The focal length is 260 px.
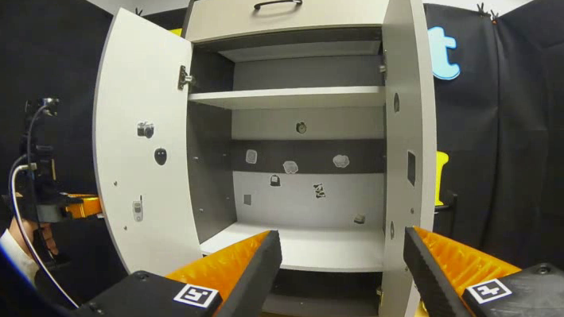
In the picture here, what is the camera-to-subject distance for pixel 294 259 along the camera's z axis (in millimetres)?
570

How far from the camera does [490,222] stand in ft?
2.503

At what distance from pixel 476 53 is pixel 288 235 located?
3.479 ft

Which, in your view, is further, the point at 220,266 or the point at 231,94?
the point at 231,94

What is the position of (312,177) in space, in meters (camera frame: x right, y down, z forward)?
(0.092, 0.068, 0.787)

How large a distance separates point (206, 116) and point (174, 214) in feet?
0.994

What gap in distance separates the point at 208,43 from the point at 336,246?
0.661 metres

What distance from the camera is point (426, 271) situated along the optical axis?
0.095 m

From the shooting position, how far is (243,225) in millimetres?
822

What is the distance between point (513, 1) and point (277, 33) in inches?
60.75

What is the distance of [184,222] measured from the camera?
0.589 meters

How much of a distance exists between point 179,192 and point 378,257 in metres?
0.494

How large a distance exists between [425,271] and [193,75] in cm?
63.0

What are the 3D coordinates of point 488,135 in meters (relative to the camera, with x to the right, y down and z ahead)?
(0.780, -0.069, 0.742)

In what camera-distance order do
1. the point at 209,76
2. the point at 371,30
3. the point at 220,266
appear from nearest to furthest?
the point at 220,266 → the point at 371,30 → the point at 209,76

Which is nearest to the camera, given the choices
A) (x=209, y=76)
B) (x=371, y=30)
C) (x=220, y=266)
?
(x=220, y=266)

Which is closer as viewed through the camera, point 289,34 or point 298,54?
point 289,34

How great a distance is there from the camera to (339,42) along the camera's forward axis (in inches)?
21.53

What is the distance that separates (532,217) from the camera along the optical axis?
565 mm

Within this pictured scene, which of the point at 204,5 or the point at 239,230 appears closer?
the point at 204,5

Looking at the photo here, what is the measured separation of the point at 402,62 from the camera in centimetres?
27.7

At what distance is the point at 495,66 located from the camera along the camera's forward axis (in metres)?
0.709

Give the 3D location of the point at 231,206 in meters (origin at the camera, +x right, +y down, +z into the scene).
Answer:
(-0.170, 0.182, 0.831)
